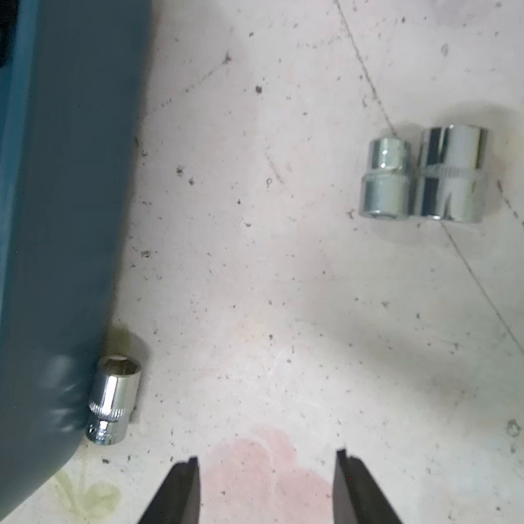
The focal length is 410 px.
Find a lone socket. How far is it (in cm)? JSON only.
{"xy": [116, 399], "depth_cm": 16.1}
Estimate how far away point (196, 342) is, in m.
0.165
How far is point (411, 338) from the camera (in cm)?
14.0
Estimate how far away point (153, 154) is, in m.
0.166
